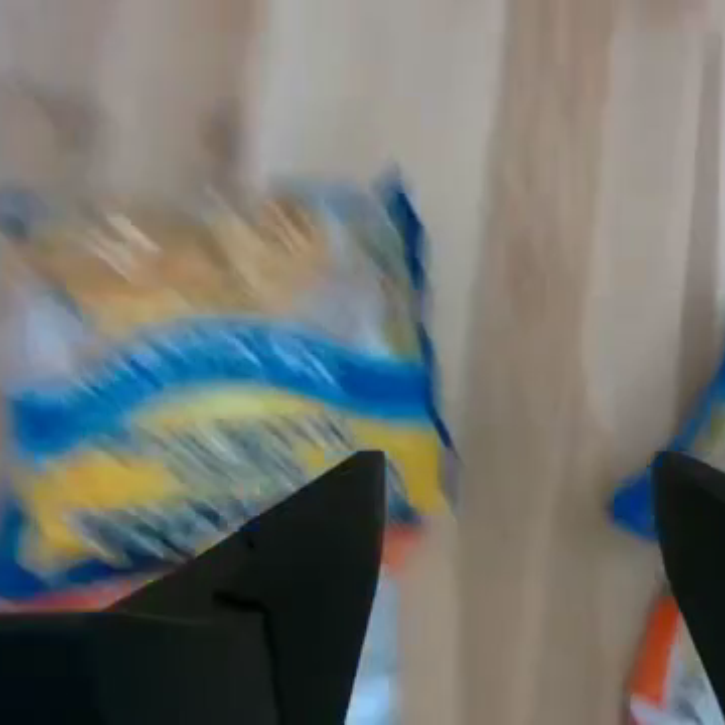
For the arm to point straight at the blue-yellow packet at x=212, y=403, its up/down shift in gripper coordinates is 0.027 meters down.
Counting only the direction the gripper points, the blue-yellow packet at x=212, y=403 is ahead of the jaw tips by 0.096 meters.
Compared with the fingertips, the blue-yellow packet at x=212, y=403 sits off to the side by 0.090 meters to the left.
